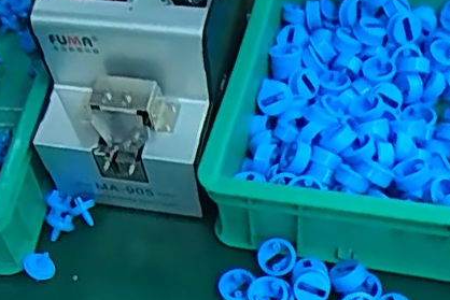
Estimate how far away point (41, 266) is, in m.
0.495
